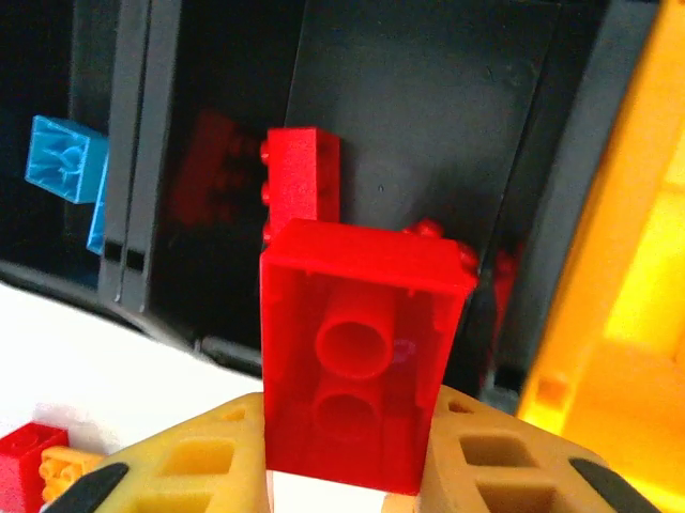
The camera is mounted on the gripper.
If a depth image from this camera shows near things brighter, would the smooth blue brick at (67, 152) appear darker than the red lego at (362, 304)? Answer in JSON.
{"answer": "yes"}

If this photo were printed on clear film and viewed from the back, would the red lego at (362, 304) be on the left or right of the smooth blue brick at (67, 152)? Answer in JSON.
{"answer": "left"}

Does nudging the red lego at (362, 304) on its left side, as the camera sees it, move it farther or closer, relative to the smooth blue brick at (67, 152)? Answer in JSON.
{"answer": "farther"}

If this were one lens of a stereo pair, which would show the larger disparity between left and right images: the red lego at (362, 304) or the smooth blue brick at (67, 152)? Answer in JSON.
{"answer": "the red lego"}

